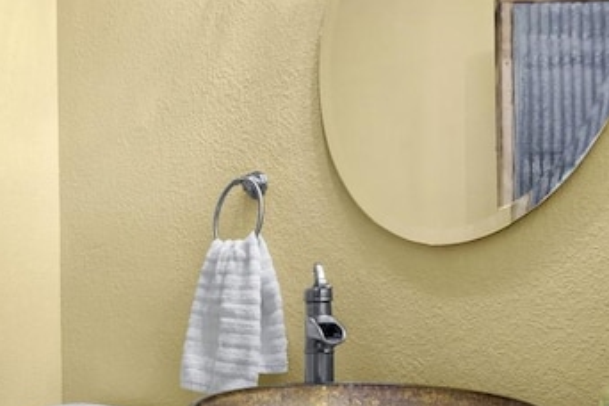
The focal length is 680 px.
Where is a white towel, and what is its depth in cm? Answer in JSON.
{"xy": [234, 319], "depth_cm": 111.9}
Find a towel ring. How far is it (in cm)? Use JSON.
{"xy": [251, 189], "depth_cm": 120.5}
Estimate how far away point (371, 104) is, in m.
1.07
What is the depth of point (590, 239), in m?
0.87
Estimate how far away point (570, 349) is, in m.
0.89
